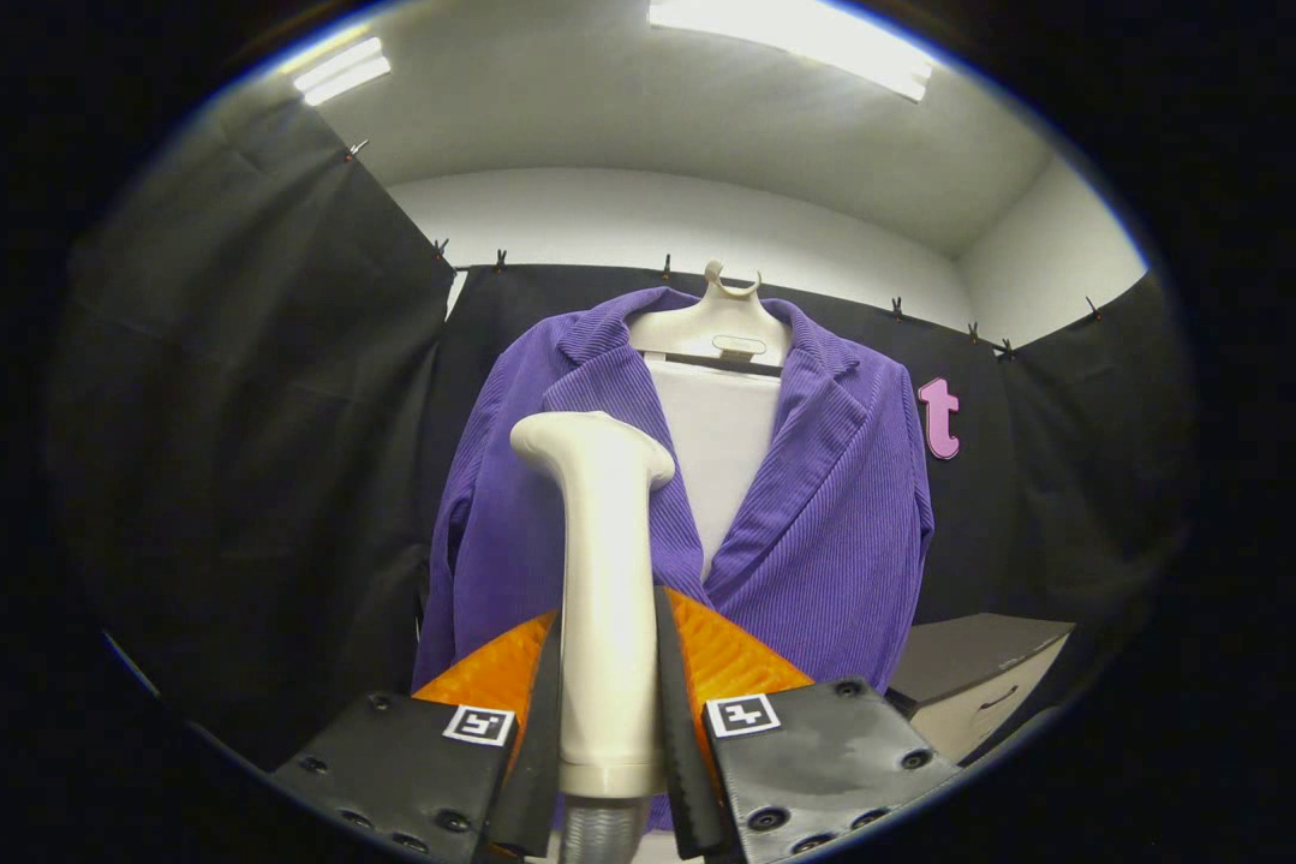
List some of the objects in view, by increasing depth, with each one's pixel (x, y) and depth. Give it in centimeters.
1. purple corduroy blazer: [820, 561]; 26.1 cm
2. white clothes hanger: [729, 322]; 36.0 cm

